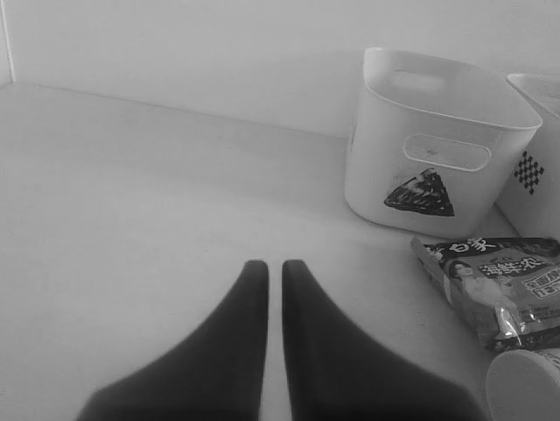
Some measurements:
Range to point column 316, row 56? 60.6 centimetres.
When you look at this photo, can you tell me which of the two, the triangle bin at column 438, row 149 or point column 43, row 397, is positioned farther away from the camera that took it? The triangle bin at column 438, row 149.
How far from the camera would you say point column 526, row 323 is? 30.7 centimetres.
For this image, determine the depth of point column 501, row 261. 36.5 centimetres.
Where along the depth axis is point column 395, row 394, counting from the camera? 5.5 centimetres.
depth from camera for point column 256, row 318 8.3 centimetres.
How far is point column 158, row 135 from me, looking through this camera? 60.2 centimetres.
